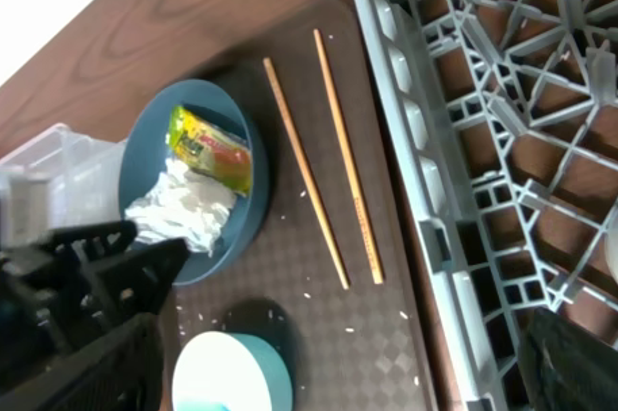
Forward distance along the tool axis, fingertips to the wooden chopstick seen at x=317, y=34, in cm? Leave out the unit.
36.1
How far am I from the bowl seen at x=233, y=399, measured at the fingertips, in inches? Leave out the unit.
15.2
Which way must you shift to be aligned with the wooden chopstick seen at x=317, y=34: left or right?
left
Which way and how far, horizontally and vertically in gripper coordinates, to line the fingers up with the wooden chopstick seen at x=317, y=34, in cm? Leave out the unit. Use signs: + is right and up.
(-2.0, 3.2)
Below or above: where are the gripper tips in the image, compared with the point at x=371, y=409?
above
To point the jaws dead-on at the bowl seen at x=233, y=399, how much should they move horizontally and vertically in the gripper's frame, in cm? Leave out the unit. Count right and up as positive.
(-10.1, -29.3)
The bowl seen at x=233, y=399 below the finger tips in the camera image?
yes
